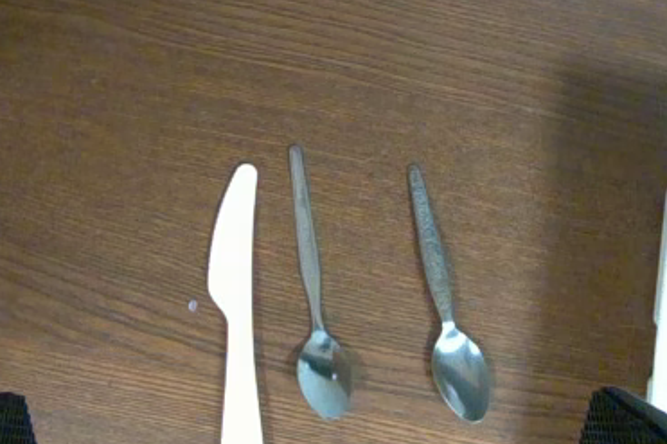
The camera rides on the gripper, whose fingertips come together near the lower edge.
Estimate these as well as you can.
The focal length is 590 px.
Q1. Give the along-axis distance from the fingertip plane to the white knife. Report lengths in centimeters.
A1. about 19.1 centimetres

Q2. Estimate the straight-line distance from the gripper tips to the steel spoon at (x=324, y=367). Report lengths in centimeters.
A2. about 20.5 centimetres

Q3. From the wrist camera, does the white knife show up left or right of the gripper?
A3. left

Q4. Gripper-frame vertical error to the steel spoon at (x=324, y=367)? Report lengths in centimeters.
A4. 12.6 centimetres down

